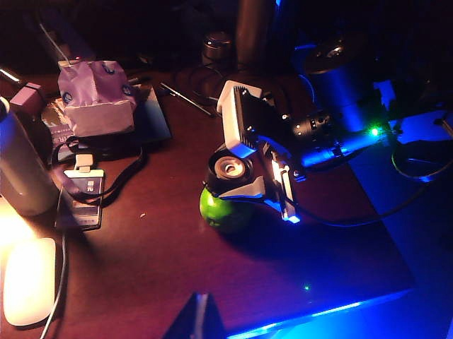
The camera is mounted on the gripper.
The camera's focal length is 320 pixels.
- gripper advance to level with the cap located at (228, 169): 303 mm
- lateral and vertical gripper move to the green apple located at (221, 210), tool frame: 9 mm left; 183 mm down
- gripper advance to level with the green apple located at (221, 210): 293 mm
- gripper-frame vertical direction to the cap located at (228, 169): down
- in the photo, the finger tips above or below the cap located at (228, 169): below
